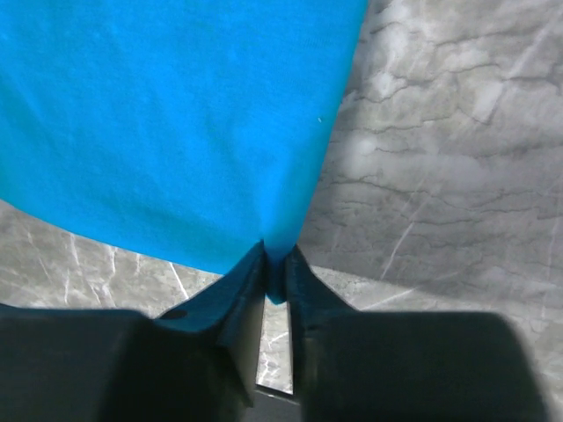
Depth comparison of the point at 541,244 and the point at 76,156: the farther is the point at 76,156.
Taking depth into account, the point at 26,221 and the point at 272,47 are 8.0 inches apart.
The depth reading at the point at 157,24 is 4.3 inches.
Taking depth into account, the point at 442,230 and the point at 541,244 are 1.2 inches apart.
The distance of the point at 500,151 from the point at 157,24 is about 4.4 inches.
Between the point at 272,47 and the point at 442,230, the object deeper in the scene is the point at 442,230.
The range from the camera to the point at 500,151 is 3.9 inches.
